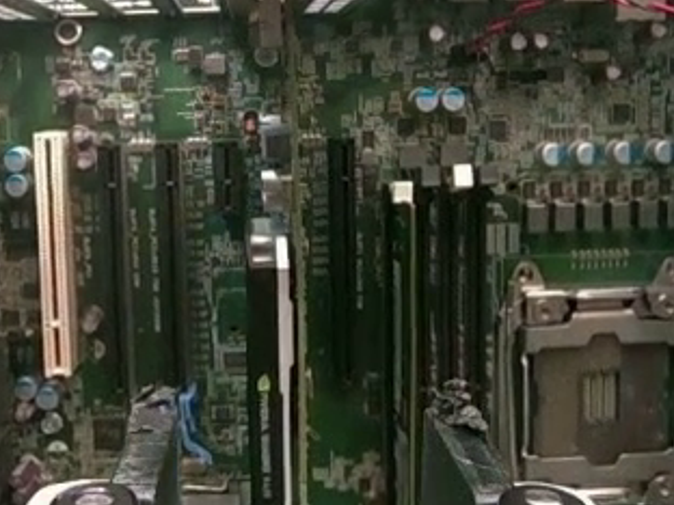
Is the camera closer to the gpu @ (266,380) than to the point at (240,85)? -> Yes.
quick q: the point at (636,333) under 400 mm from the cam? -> Yes.
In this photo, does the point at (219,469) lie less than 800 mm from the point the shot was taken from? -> Yes.
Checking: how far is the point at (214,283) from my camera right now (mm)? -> 310
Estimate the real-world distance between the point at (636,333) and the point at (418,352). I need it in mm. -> 81
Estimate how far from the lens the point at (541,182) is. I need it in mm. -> 317
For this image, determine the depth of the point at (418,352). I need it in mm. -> 318
